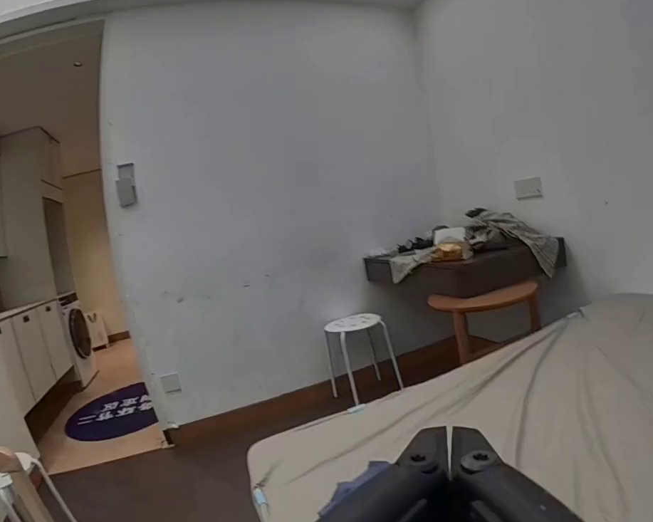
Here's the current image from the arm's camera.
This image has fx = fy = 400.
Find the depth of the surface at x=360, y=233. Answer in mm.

roughly 2319 mm

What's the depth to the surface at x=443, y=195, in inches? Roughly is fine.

roughly 97 in

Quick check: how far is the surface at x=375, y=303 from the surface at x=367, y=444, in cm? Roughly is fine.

roughly 153 cm

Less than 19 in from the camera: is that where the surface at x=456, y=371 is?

no

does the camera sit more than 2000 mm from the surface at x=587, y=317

no

